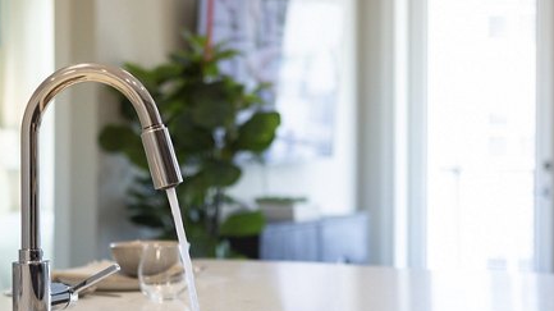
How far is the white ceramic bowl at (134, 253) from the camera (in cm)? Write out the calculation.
Opposite edges: (110, 250), (175, 250)
Actual span ≈ 13.0 cm
Span in the image = 175 - 110 = 65 px
Focal length ≈ 1110 px
Depth = focal length * actual span / span in the image = 1110 * 13.0 / 65 = 222.0 cm
